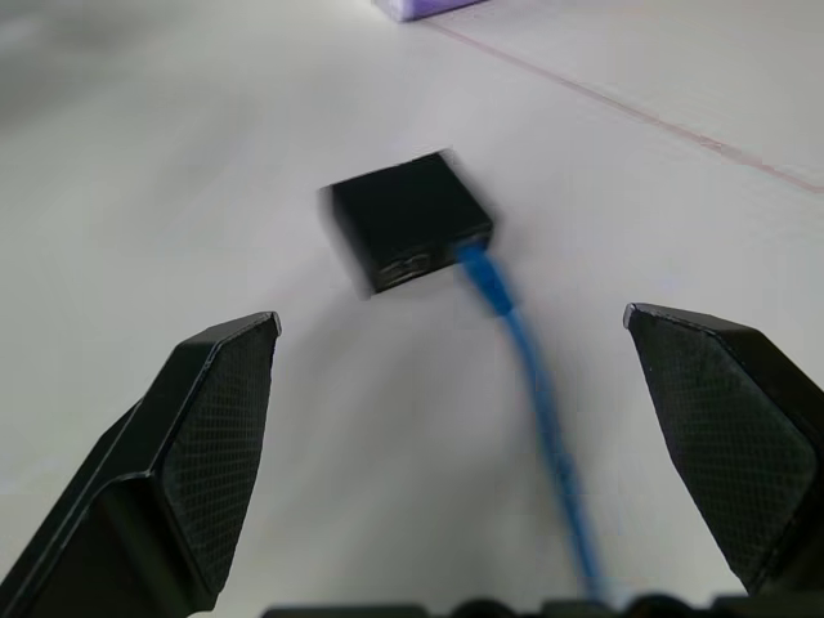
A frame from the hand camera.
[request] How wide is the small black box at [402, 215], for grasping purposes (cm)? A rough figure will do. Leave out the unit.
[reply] 5
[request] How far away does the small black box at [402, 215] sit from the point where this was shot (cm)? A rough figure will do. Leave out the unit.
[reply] 19
